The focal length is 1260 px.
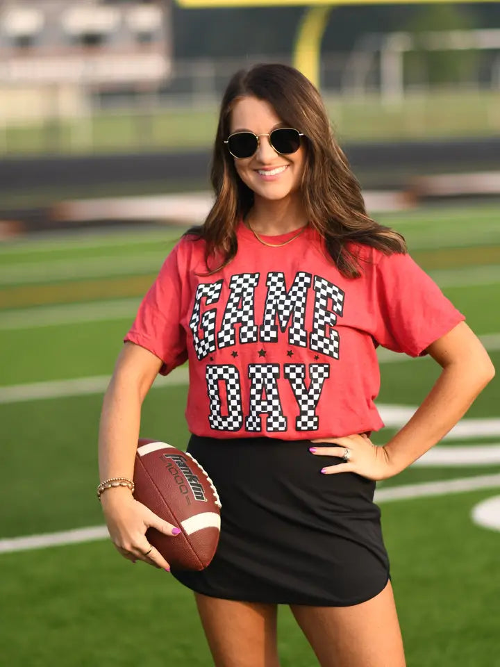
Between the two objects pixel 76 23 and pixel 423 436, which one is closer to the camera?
pixel 423 436

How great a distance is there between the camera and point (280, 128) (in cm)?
267

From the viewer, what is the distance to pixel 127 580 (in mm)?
5031

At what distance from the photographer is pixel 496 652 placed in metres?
4.24

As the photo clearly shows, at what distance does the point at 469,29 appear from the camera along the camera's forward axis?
6900 centimetres

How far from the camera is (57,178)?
71.5 ft

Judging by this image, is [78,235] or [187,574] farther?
[78,235]

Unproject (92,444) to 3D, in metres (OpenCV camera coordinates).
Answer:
(-0.88, 0.61, 6.97)

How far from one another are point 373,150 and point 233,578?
22229 millimetres

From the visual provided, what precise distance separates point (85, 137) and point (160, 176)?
20.0ft

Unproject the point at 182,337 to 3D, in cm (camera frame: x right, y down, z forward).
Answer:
(-15, 1, 284)

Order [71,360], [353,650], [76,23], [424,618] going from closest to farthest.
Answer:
[353,650] → [424,618] → [71,360] → [76,23]

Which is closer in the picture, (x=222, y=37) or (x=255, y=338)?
(x=255, y=338)

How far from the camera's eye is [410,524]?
5574 millimetres

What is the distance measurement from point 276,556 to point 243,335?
48cm

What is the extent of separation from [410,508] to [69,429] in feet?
7.86

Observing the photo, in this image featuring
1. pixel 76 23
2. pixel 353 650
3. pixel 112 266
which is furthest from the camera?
pixel 76 23

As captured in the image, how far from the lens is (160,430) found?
7.19 m

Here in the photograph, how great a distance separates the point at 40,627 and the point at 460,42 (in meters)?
58.9

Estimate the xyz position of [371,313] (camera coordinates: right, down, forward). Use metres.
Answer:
(0.26, -0.04, 2.70)

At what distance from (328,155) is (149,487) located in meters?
0.81

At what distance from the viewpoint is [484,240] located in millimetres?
16406

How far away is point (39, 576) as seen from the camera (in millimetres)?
5094
